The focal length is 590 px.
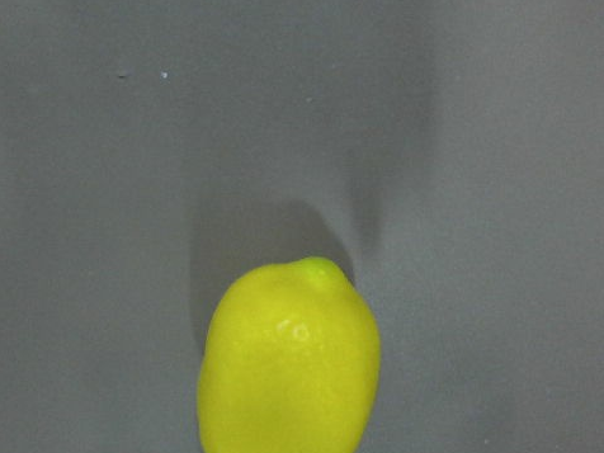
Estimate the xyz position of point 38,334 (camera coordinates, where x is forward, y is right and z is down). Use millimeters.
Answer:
(229, -105, 43)

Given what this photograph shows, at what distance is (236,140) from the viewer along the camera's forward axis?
0.215 meters

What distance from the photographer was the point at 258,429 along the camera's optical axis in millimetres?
184

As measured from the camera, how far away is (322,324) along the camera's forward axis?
0.181 meters

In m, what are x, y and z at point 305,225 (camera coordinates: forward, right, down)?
(0.224, 0.001, -0.001)

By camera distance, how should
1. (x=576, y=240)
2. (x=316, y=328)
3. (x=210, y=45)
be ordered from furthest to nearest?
1. (x=576, y=240)
2. (x=210, y=45)
3. (x=316, y=328)

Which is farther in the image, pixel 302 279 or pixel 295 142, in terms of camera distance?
pixel 295 142

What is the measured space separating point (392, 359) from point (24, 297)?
0.482 ft

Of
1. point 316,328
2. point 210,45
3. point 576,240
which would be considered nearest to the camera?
point 316,328

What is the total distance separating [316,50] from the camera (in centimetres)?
20.9

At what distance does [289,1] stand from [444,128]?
0.073 meters

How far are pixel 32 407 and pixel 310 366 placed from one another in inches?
5.12

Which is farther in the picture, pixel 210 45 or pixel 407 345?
pixel 407 345

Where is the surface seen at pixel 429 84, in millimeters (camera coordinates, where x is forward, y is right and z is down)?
(214, 46, -52)

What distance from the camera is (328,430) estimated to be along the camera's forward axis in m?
0.185

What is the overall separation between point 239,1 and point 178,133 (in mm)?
52

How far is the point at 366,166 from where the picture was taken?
0.220 m

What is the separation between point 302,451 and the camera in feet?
0.608

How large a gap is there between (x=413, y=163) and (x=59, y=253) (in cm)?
13.9

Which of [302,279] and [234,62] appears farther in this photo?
[234,62]

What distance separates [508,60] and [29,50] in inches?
6.79

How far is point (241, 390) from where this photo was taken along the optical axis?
18.2 centimetres

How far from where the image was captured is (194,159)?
0.216 meters
